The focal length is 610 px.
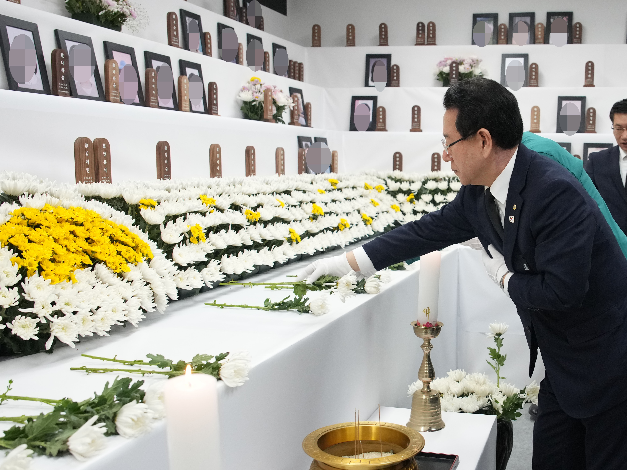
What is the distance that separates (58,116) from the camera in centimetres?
256

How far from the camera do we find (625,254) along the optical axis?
1.82m

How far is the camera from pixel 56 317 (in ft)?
4.03

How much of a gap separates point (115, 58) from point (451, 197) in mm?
2087

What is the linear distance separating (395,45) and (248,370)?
17.8 ft

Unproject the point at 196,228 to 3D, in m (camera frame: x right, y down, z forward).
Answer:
(-0.35, -0.02, 1.81)

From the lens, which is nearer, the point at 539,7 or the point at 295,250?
the point at 295,250

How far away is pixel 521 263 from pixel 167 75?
7.92 feet

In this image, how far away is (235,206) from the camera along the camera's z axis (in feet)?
7.23

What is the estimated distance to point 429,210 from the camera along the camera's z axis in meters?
3.65

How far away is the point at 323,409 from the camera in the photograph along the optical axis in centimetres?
157

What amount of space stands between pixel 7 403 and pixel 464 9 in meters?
5.94

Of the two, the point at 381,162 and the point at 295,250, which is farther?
the point at 381,162

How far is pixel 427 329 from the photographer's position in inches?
69.2

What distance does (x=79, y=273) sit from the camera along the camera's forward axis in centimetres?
133

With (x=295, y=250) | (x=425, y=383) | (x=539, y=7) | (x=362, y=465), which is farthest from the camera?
(x=539, y=7)

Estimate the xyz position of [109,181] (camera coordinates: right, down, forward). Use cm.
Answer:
(-84, -22, 249)

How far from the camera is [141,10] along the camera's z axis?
3.41 meters

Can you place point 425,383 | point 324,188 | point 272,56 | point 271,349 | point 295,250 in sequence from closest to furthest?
point 271,349 < point 425,383 < point 295,250 < point 324,188 < point 272,56

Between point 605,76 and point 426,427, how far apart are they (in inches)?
192

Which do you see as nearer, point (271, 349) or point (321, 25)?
point (271, 349)

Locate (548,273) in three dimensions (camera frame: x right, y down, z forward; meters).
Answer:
(0.52, 0.09, 1.38)

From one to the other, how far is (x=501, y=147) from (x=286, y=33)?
4987 mm
